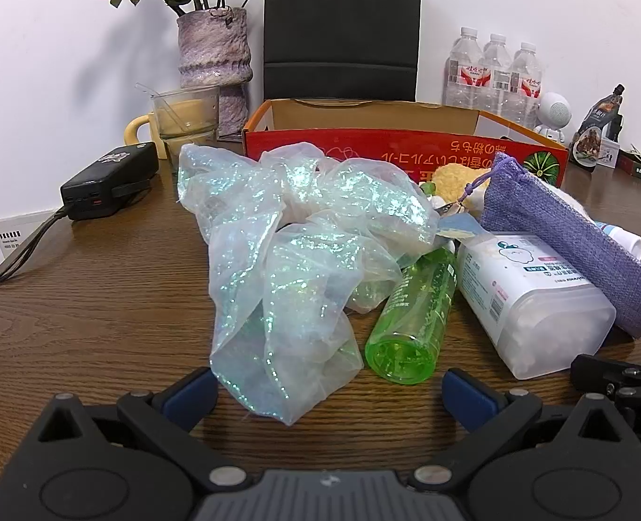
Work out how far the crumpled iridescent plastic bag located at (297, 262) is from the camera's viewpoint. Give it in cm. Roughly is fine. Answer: About 14 cm.
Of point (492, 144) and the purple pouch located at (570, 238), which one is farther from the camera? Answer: Point (492, 144).
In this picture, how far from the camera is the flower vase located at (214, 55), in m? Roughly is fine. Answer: About 0.50 m.
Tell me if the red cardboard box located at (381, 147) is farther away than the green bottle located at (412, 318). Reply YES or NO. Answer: YES.
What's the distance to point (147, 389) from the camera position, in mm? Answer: About 149 mm.
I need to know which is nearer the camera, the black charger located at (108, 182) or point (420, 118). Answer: The black charger located at (108, 182).
